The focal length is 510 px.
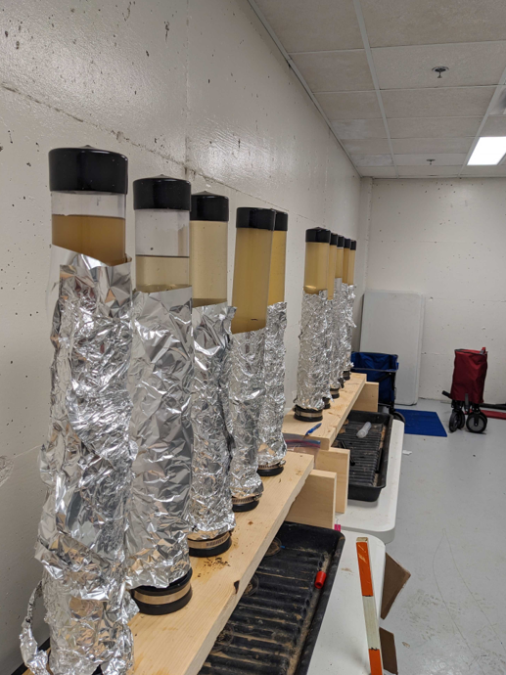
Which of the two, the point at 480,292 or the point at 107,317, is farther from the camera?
the point at 480,292

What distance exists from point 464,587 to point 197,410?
6.49 feet

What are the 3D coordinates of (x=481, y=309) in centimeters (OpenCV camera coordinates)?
(224, -27, 501)

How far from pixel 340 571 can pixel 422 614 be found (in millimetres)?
685

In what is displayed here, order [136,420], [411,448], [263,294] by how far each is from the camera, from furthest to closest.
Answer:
1. [411,448]
2. [263,294]
3. [136,420]

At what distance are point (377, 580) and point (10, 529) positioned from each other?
1142 millimetres

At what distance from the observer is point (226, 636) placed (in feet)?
3.51

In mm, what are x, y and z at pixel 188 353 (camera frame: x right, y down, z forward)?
(-82, 20, 655)

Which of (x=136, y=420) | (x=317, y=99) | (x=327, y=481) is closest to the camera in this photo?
(x=136, y=420)

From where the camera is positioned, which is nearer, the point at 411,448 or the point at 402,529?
the point at 402,529

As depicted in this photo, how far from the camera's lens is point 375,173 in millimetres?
4778

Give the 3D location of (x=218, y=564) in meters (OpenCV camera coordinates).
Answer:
(-0.06, 0.37, 0.83)

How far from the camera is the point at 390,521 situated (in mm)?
2037

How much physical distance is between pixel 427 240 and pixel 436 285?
1.50 feet

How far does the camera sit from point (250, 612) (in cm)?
114

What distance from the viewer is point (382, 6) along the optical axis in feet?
5.43

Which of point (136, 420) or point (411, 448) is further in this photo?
point (411, 448)

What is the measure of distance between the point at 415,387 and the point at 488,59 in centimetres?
347

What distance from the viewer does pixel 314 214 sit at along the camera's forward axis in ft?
9.21

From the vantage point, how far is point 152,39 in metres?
1.05

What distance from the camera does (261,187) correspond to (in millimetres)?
1871

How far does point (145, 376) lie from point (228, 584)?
0.37 m

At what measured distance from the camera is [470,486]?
10.5ft
